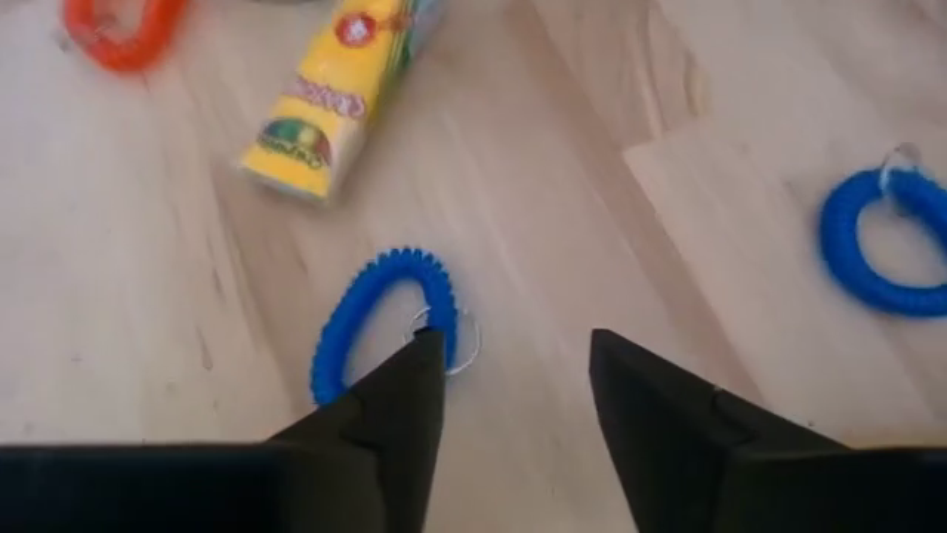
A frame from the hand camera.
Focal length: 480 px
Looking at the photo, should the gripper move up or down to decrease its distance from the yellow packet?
Up
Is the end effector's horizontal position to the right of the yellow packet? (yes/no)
Yes
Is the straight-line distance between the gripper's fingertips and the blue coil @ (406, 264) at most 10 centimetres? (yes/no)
Yes
